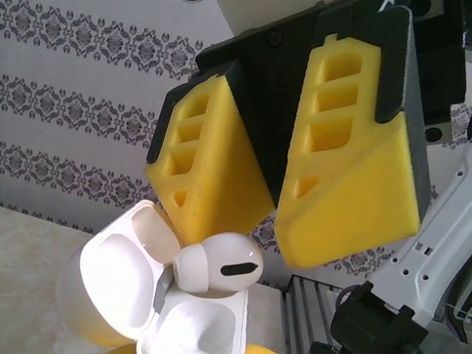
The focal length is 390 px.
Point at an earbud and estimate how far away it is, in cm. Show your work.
Location: (225, 262)
Edges: (173, 264), (261, 261)
Apparent span = sqrt((261 - 173)^2 + (264 - 261)^2) = 88 px
Real span ≈ 2.2 cm
Depth = focal length * real span / apparent span = 390 * 2.2 / 88 = 9.8 cm
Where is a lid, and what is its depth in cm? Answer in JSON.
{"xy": [110, 282], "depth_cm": 7.6}
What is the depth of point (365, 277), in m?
0.734
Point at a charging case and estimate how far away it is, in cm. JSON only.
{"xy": [188, 337], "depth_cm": 8.3}
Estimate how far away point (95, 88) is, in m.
0.711
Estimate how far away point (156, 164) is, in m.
0.128
